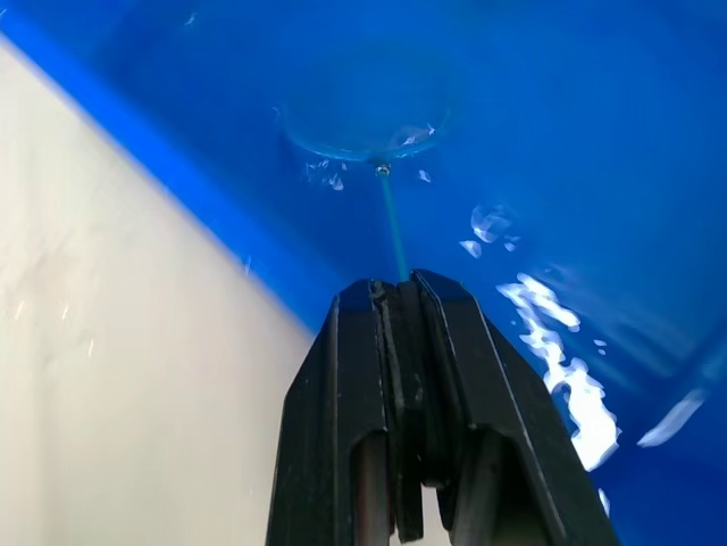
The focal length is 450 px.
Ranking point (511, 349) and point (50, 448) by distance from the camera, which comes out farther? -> Point (50, 448).
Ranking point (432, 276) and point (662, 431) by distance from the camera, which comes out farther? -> Point (662, 431).
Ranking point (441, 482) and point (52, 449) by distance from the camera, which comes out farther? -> Point (52, 449).
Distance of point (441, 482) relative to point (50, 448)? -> 199mm.
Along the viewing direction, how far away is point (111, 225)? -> 215mm.
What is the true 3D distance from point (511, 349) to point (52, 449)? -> 209mm.
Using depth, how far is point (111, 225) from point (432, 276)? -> 190mm.
